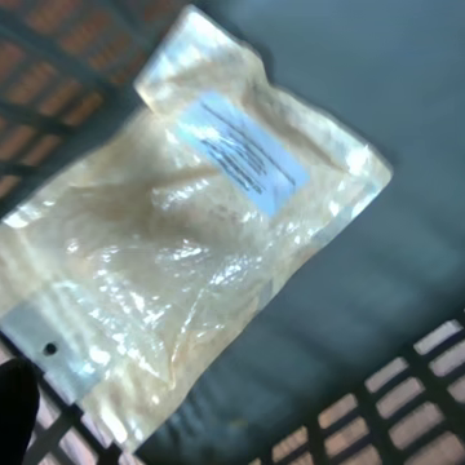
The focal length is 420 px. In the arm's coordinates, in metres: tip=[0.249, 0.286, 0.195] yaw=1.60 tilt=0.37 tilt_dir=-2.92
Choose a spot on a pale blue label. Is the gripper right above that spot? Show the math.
Pale blue label: pixel (217, 128)
Going straight down, the gripper lands at: (267, 269)
Offset right in the picture ≈ -0.030 m
Offset up in the picture ≈ 0.080 m
Picture right, in the arm's axes = (cos(yaw), sin(yaw)) = (cos(1.60), sin(1.60)) = (-0.029, 1.000)
Picture up, in the arm's axes = (-sin(yaw), cos(yaw)) = (-1.000, -0.029)
Move = offset right · picture right + offset up · picture up = -0.030 · (-0.029, 1.000) + 0.080 · (-1.000, -0.029) = (-0.079, -0.032) m
Target = tip + move = (0.249, 0.286) + (-0.079, -0.032) = (0.170, 0.254) m
Distance to move = √((-0.079)² + (-0.032)²) = 0.085 m
Lined up (within 0.02 m)? 0.085 ≥ 0.02, so no
